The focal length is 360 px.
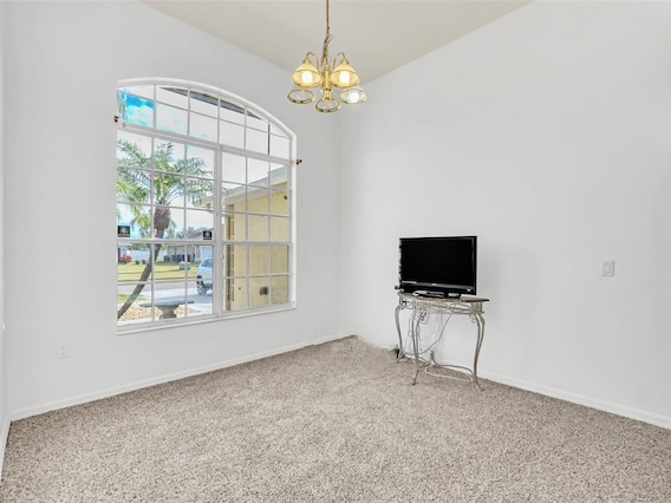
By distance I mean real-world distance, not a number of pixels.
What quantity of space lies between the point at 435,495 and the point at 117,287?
9.48 feet

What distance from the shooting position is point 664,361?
95.8 inches

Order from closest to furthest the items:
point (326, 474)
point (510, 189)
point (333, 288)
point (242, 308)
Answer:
point (326, 474), point (510, 189), point (242, 308), point (333, 288)

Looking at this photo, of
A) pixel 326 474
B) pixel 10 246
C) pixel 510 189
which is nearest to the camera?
pixel 326 474

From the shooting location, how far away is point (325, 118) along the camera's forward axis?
4.78m

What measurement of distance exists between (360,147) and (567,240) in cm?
268

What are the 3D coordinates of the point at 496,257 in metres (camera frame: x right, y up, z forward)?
(1.50, -0.06, 3.30)

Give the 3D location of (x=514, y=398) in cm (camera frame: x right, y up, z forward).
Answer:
(147, -120, 290)

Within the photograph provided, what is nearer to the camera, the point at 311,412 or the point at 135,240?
the point at 311,412

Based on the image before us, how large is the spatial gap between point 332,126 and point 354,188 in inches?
35.1

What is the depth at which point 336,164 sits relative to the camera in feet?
16.0

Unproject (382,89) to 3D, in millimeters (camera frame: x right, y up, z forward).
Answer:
(578, 1981, 4409)

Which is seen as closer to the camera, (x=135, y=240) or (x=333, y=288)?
(x=135, y=240)

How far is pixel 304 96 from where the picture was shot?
2.85 m

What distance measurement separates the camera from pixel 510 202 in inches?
127

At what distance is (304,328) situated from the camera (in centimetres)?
456

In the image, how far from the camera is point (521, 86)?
10.4 feet

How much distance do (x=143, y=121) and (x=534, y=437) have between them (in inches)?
159

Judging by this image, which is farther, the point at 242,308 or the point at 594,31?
the point at 242,308

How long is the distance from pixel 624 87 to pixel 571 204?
0.91 m

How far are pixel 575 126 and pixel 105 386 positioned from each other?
14.3 feet

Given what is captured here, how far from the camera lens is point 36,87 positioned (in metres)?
2.78

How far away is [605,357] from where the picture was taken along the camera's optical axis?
2.69 m
